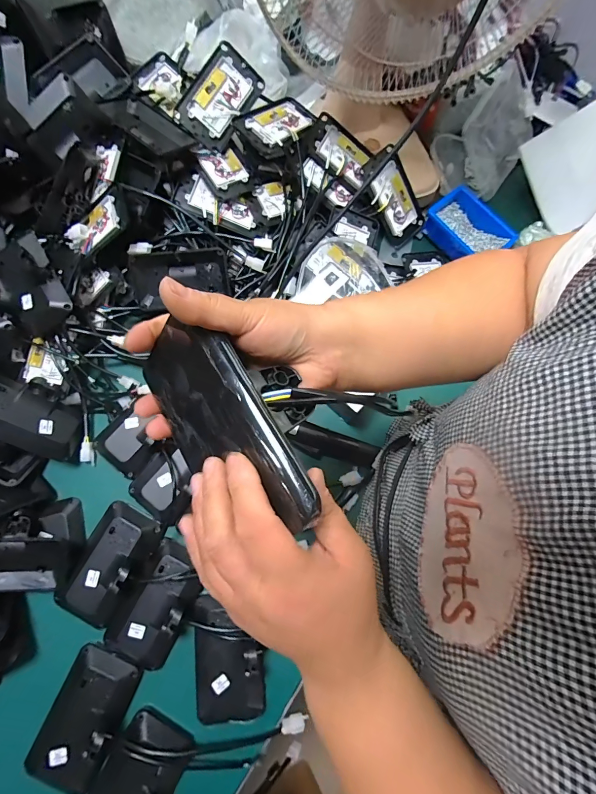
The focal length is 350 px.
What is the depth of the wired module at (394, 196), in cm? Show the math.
Edges: (373, 155), (407, 241)
Physical size ≈ 17.6 cm
Size in pixels = √((407 - 373)² + (241 - 155)²) = 92 px
Depth = focal length · physical size / size in pixels = 350 · 17.6 / 92 = 67.0 cm
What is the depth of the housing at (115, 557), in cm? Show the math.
Edges: (141, 514), (77, 617)
Physical size ≈ 17.7 cm
Size in pixels = √((141 - 77)² + (617 - 514)²) = 121 px
Depth = focal length · physical size / size in pixels = 350 · 17.7 / 121 = 51.2 cm
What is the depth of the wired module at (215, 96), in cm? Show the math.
Edges: (245, 60), (193, 136)
Physical size ≈ 15.4 cm
Size in pixels = √((245 - 193)² + (136 - 60)²) = 92 px
Depth = focal length · physical size / size in pixels = 350 · 15.4 / 92 = 58.6 cm
